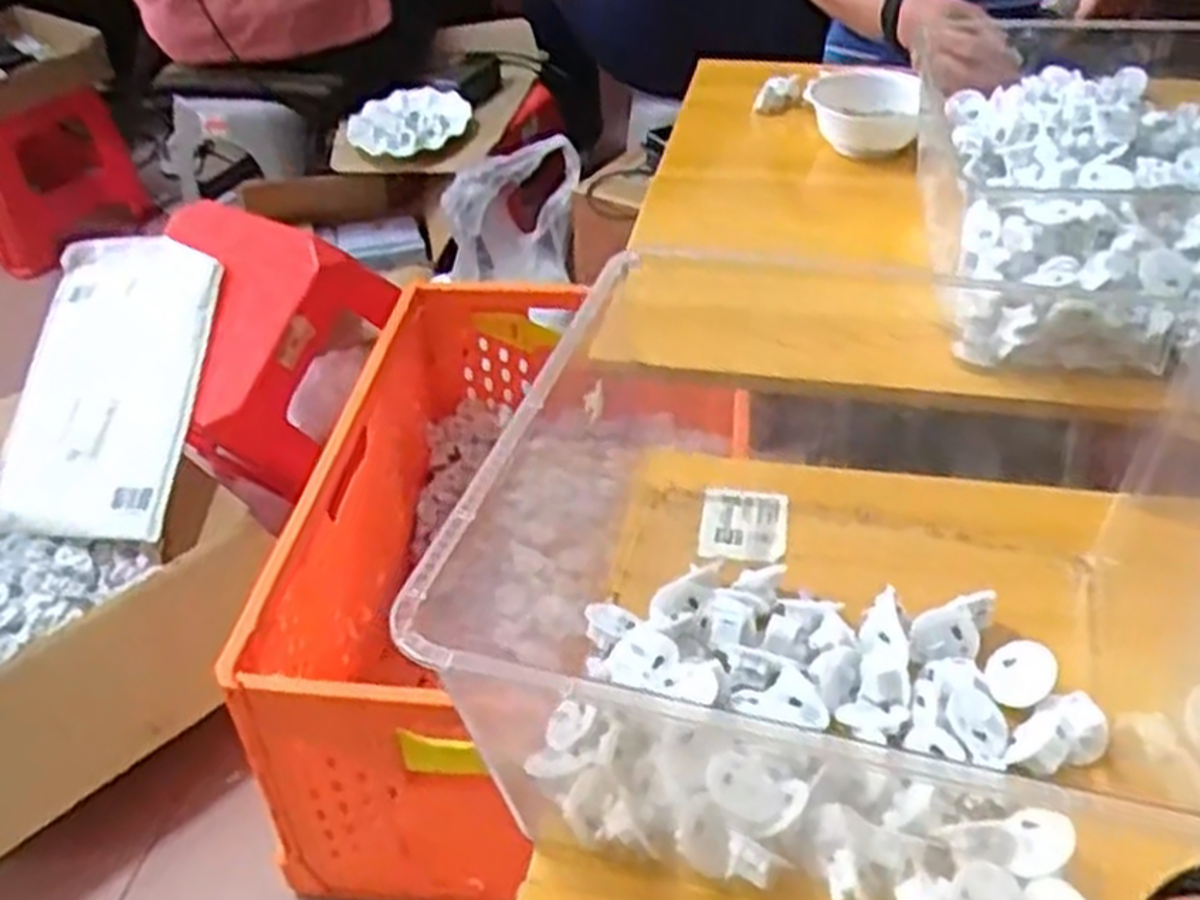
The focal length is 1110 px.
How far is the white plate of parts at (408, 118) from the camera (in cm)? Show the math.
Edges: (346, 132), (473, 114)
Real span ≈ 18.9 cm
Span in the image = √((473 - 346)² + (132 - 114)²) = 128 px
Depth = focal length · real span / span in the image = 1110 · 18.9 / 128 = 163.9 cm
